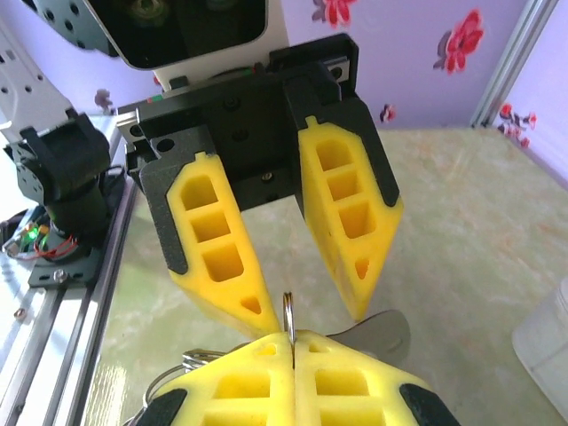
Check: point (535,18) nearer than 1 m to camera? yes
Please report the distance between the lens and point (35,142). Around 0.330 m.
0.2 m — is point (53,228) closer than that to the camera? no
What distance is point (350,161) from the camera at? It's 0.119 m away.
Which has the lower depth value, point (536,218) or point (267,21)? Should be point (267,21).
